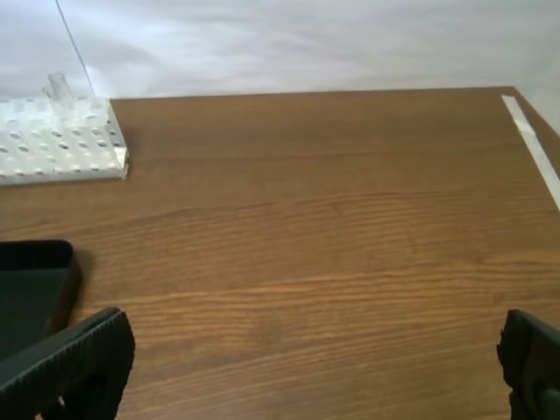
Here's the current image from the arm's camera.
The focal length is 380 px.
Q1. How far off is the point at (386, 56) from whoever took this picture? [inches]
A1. ~25.3 in

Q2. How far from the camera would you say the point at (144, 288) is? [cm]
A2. ~42.0 cm

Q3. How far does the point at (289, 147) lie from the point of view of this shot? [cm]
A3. ~57.9 cm

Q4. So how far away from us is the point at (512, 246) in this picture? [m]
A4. ~0.454 m

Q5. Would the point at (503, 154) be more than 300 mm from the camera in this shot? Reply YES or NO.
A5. YES

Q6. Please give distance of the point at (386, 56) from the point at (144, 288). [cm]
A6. ~52.7 cm

